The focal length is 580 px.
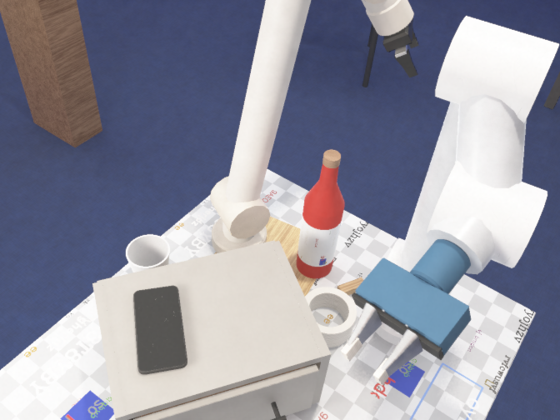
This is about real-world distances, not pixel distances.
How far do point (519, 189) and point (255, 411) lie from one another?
519 mm

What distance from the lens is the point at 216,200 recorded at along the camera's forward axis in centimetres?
115.1

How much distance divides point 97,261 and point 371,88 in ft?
5.063

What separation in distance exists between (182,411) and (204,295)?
19.1 centimetres

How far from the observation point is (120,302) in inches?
36.46

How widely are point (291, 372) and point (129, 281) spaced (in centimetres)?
30.6

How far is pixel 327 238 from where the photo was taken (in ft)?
3.599

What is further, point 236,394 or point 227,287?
point 227,287

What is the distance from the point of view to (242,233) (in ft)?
3.761

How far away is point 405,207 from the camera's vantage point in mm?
2236

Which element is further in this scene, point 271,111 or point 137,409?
point 271,111

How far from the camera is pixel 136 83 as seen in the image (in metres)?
2.693

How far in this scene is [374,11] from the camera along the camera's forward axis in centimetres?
102.3

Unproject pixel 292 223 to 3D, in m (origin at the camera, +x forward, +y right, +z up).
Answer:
(1.289, 0.027, -0.031)

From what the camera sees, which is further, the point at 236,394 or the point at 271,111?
the point at 271,111

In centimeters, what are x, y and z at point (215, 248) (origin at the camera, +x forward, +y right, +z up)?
(120.8, -13.5, -8.1)

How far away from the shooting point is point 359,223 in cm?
130.2

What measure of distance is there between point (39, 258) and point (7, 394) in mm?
1053

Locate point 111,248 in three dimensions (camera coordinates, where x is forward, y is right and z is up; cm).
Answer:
(200.8, -58.4, -13.4)

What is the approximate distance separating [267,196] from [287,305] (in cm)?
44.7

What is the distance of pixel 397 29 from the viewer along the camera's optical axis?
103.7 cm
